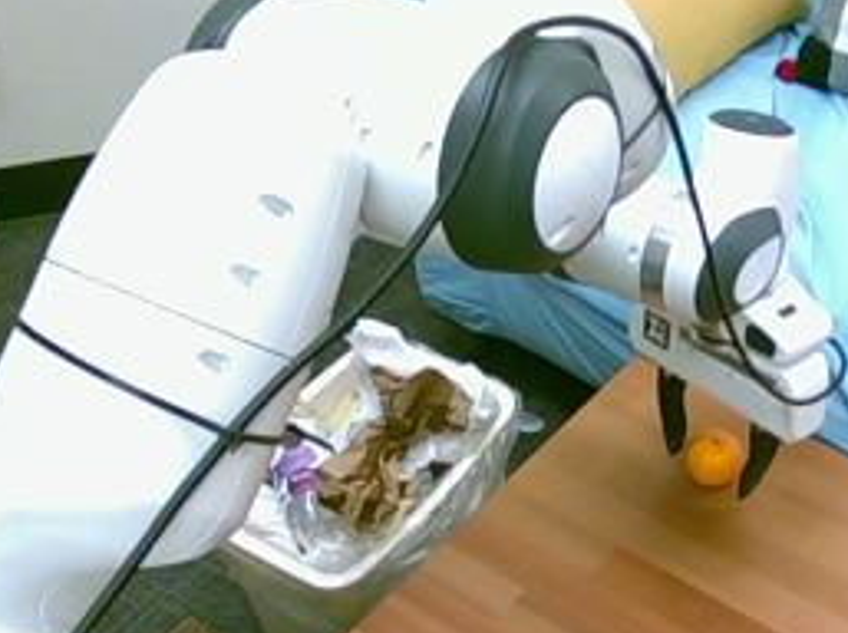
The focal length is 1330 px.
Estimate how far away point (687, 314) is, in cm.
97.1
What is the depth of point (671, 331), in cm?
116.0
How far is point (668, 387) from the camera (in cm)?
121.0
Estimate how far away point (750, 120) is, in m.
1.005
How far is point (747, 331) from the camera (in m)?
1.063
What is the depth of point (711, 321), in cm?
97.0
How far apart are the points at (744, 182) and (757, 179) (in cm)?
1.3
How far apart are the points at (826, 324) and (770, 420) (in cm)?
9.5
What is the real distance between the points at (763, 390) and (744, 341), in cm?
5.5
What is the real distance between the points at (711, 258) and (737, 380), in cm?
20.0
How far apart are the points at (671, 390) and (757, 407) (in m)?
0.113
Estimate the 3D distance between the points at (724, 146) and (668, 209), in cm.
6.7
